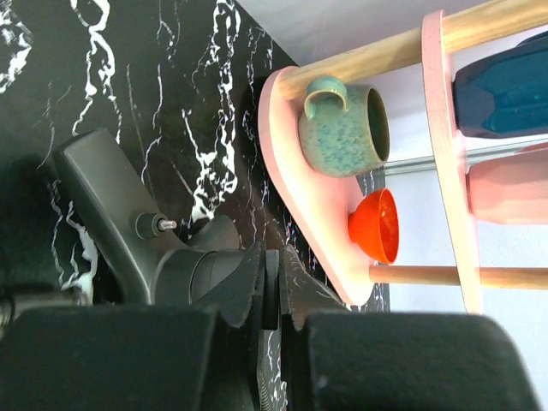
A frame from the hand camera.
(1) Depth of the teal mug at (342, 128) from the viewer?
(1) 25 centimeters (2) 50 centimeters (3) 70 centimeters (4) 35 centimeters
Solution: 4
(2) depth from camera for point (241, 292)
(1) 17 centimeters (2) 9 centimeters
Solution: 2
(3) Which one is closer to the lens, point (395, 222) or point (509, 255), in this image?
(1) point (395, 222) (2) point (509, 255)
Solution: 1
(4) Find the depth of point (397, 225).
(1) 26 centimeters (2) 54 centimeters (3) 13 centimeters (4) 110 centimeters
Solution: 2
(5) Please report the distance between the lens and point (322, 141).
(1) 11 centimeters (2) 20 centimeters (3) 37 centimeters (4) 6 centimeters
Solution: 3
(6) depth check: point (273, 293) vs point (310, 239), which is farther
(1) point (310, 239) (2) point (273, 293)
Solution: 1
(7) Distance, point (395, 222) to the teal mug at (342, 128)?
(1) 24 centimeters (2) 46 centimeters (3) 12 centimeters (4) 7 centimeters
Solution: 1
